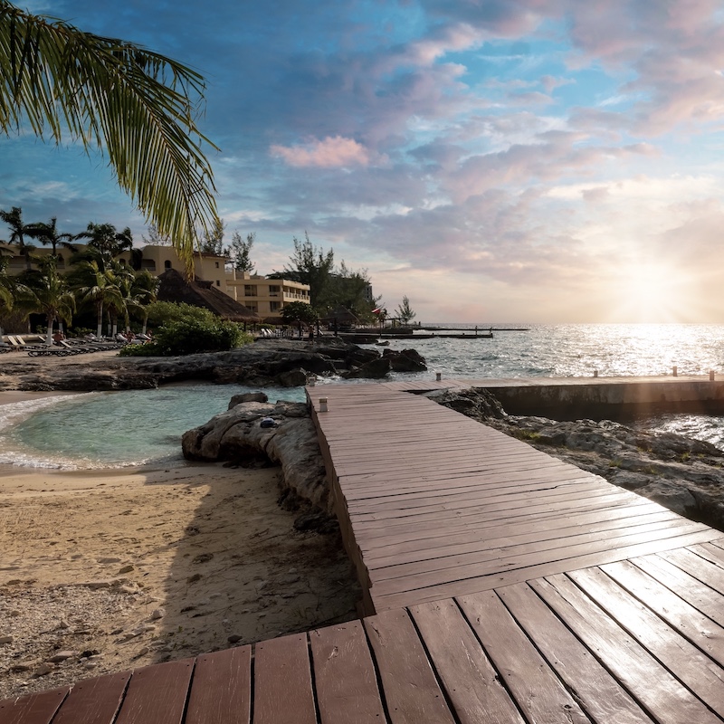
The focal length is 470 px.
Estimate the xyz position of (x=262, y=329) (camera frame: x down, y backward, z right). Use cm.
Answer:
(-335, -4903, -1033)

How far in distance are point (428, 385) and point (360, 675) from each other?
8.89m

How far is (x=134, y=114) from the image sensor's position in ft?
11.8

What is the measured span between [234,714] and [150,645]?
163 centimetres

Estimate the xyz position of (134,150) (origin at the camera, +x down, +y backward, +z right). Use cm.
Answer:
(-163, -364, -176)

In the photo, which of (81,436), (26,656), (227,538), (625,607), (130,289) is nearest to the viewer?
(625,607)

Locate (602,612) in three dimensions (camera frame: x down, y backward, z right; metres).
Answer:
(1.22, -2.29, 1.17)

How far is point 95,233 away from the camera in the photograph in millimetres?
49406

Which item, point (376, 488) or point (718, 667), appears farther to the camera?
point (376, 488)

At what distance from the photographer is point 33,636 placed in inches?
120

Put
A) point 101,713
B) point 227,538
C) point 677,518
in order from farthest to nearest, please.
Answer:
point 227,538, point 677,518, point 101,713

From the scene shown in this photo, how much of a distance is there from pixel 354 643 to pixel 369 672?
18 cm

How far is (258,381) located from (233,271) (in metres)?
40.1

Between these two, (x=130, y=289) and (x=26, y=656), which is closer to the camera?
(x=26, y=656)

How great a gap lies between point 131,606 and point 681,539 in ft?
12.6

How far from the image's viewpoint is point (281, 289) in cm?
5997

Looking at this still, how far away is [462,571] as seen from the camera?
2.67 meters

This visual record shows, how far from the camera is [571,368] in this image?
38.3 m

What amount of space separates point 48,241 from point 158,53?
2229 inches

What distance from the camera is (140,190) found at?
3.69m

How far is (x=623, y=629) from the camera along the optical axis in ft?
7.14

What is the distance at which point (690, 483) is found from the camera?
529 centimetres
